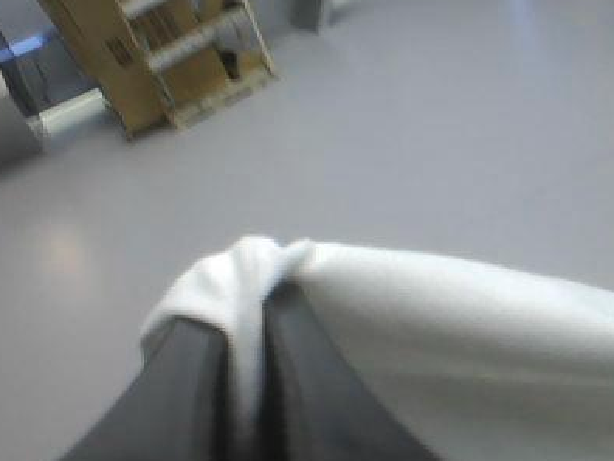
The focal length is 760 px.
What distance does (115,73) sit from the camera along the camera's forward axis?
15.023 feet

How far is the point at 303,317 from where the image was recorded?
10.5 cm

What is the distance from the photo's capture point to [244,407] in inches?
4.05

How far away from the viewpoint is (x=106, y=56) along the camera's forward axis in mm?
4517

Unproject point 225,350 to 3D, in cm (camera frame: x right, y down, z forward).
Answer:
(-1.0, 1.5, 9.9)

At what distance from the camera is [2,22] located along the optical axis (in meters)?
4.809

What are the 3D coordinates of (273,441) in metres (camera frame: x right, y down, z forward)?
(-0.004, 0.025, 0.096)

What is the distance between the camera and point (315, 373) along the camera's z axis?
91 millimetres

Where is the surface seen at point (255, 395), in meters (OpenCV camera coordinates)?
(-0.007, 0.021, 0.103)

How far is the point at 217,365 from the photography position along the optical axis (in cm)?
9.5

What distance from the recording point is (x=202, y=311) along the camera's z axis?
0.345 feet

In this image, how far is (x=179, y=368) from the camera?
91 millimetres
